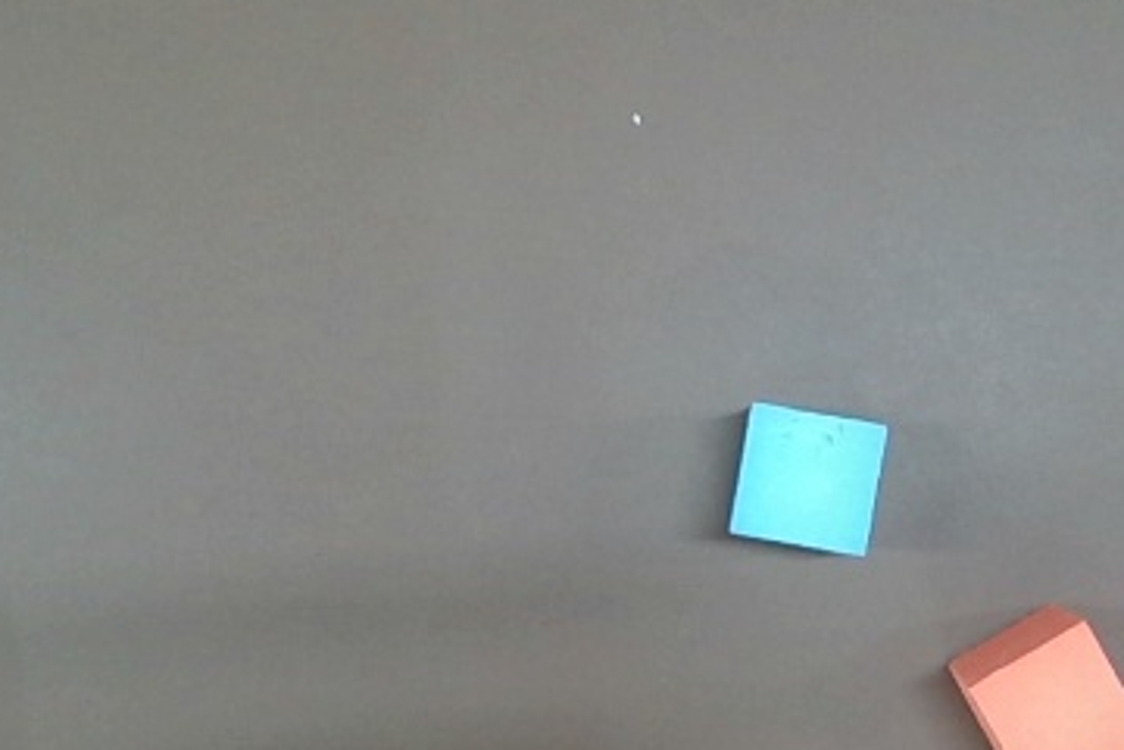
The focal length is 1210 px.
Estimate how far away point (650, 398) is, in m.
0.590
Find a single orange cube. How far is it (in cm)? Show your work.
Location: (1053, 704)
Edges: (988, 736), (1110, 666)
Span in pixels = sqrt((1110 - 988)^2 + (736 - 666)^2) = 141 px
Physical span ≈ 6.2 cm
Distance from the camera = focal length * physical span / span in pixels = 1210 * 6.2 / 141 = 53.2 cm
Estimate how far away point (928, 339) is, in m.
0.585
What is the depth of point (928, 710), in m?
0.598
